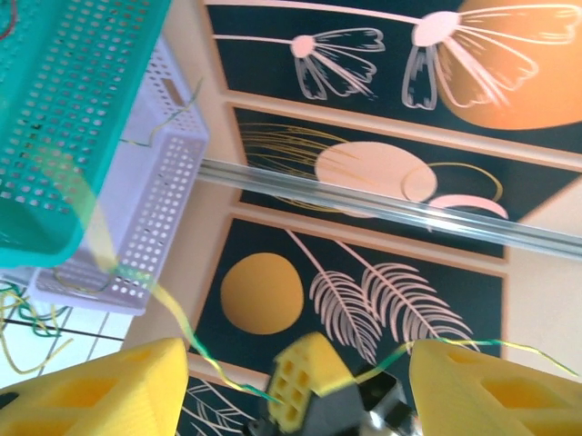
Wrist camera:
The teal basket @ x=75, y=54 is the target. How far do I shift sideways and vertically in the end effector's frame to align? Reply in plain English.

Go 227 millimetres to the left and 62 millimetres up.

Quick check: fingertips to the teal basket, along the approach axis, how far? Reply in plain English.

341 millimetres more.

